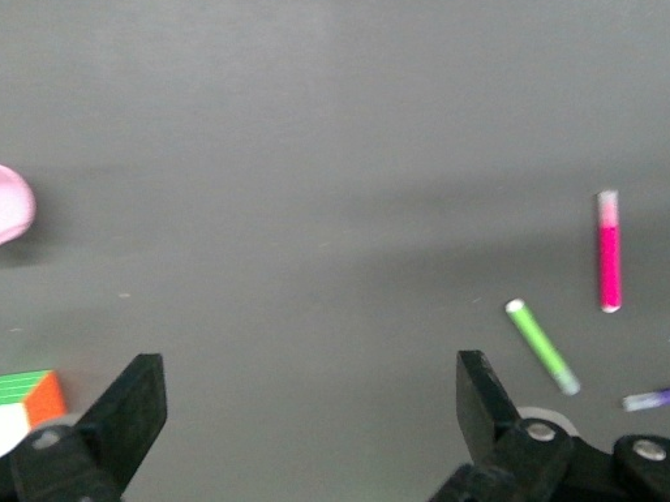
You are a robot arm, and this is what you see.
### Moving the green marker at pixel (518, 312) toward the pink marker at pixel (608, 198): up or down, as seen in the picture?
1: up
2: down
1

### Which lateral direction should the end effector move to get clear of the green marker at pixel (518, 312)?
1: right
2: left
2

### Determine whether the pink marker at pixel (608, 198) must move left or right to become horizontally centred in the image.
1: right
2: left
2

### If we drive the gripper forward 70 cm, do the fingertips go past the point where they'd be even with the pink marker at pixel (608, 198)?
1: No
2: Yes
2

